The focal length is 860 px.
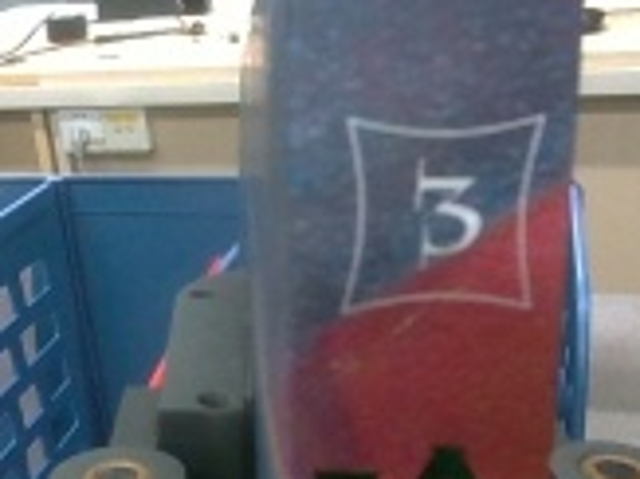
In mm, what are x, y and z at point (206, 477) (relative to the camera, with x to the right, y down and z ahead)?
(-10, 22, 77)

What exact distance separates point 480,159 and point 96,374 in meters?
0.27

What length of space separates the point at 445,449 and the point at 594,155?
140.9cm

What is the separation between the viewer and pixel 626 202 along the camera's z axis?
1.43 meters

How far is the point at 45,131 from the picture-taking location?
1.55 metres

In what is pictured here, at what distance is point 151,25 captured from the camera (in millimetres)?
1851

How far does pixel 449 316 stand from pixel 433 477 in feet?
0.04

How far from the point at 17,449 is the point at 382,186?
239 millimetres

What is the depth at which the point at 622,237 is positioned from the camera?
4.781ft

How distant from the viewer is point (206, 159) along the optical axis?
5.026 ft

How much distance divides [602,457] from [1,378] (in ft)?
0.71

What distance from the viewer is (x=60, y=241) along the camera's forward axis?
11.24 inches

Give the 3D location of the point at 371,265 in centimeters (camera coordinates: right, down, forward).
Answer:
(0.3, 0.2, 5.8)

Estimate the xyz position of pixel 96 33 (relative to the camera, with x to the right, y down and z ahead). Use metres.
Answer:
(-0.487, -0.446, 1.835)

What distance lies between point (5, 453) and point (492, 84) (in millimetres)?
239

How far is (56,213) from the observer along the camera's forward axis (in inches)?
11.09

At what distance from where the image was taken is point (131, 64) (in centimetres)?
152.1

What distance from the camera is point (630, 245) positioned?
146.0 centimetres
